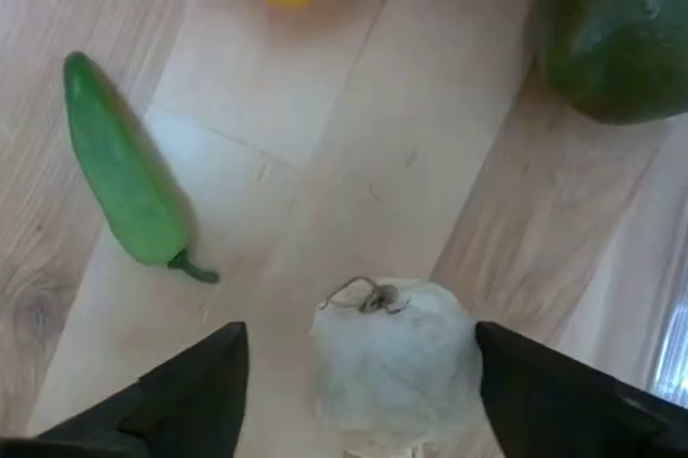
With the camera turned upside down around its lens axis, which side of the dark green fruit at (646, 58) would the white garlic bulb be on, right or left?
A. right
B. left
A. right
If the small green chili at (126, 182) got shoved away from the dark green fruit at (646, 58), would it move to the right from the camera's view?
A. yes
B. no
B. no
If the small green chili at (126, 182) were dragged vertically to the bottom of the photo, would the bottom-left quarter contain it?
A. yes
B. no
A. yes
